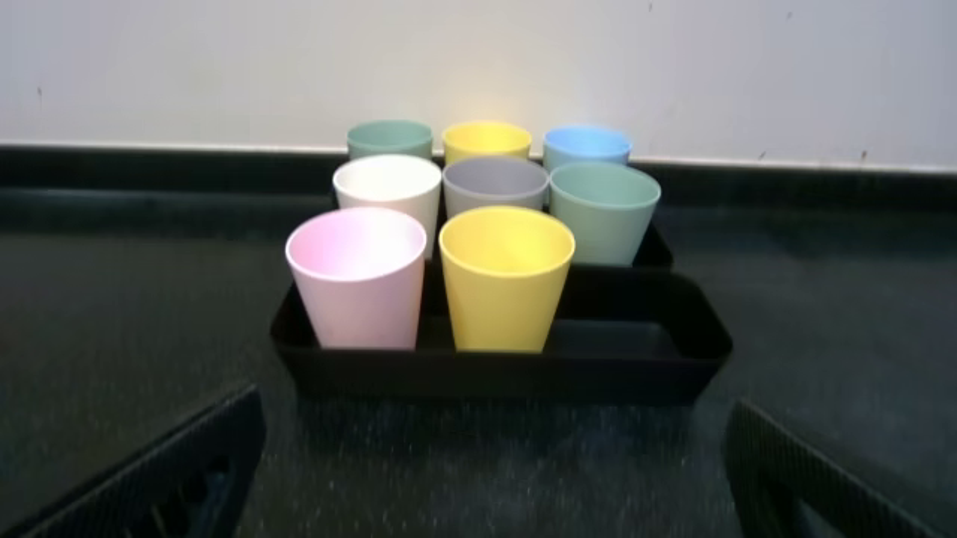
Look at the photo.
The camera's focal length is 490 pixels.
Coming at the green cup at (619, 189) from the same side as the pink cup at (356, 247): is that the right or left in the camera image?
left

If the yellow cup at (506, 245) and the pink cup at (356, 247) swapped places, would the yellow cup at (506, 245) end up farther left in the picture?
yes

